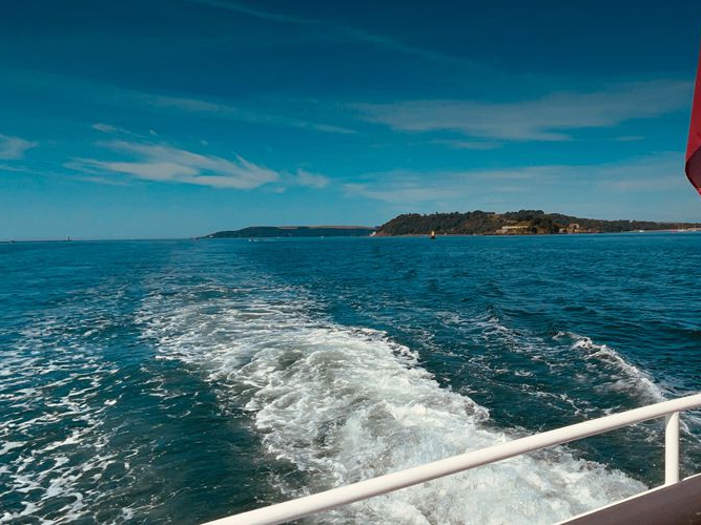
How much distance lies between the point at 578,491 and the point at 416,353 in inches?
279

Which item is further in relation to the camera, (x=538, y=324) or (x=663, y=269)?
(x=663, y=269)

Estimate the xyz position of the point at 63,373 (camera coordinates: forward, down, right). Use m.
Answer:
(11.98, 3.05, -7.87)

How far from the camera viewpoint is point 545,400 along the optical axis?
8846 millimetres

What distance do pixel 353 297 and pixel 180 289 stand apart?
12.4 m

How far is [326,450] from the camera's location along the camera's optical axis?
715 cm

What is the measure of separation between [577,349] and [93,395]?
1318 cm

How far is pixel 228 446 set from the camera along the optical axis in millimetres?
7451

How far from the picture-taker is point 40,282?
118ft

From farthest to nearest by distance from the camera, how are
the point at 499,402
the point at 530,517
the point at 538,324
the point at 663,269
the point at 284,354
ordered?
the point at 663,269 → the point at 538,324 → the point at 284,354 → the point at 499,402 → the point at 530,517

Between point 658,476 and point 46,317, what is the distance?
2369 centimetres

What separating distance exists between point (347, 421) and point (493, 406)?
9.97 feet

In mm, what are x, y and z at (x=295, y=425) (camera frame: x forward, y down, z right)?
(8168, 3139, -1038)

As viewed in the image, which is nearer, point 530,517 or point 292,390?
point 530,517

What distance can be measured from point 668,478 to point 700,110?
2.39 m

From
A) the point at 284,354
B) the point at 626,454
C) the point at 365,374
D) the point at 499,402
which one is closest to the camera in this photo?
the point at 626,454

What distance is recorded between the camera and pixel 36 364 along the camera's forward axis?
42.4 feet

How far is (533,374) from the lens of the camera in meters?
10.5

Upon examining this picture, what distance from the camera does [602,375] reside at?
33.7ft

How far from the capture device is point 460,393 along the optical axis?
30.6 feet

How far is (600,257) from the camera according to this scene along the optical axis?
55713 mm

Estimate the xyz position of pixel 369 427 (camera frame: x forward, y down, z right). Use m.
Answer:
(7.78, 3.05, 0.36)
